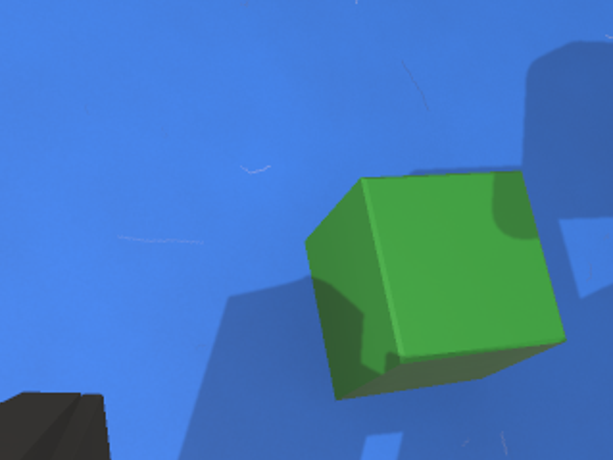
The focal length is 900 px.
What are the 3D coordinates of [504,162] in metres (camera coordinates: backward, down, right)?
(-0.233, -0.018, 0.052)

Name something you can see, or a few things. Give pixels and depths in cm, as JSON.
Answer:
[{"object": "block", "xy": [431, 281], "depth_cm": 17.0}]

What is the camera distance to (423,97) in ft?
0.763

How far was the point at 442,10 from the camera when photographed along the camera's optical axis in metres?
0.245

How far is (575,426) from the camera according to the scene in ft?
0.694

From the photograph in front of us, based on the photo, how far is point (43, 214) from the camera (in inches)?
7.49

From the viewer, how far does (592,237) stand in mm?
234

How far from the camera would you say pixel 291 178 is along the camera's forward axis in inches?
8.33

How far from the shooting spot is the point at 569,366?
8.54 inches

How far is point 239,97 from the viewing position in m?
0.215
